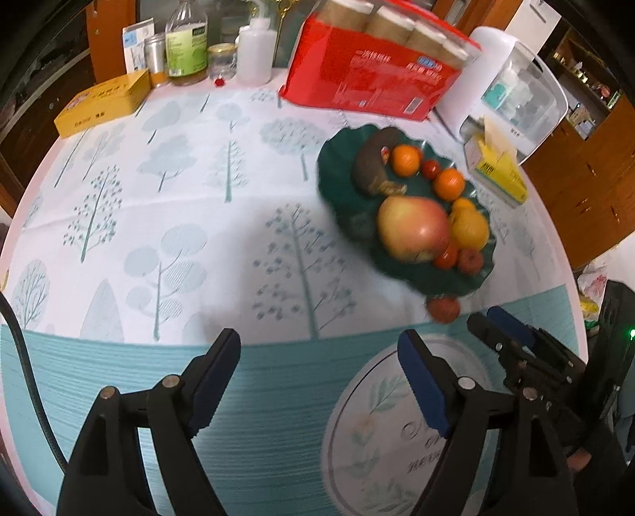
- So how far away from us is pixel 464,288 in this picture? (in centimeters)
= 21.5
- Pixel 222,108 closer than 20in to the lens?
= yes
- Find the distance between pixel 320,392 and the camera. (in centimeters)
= 17.0
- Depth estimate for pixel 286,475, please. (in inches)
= 5.3
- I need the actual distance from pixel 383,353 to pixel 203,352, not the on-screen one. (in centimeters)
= 14.5
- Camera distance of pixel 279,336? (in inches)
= 7.1
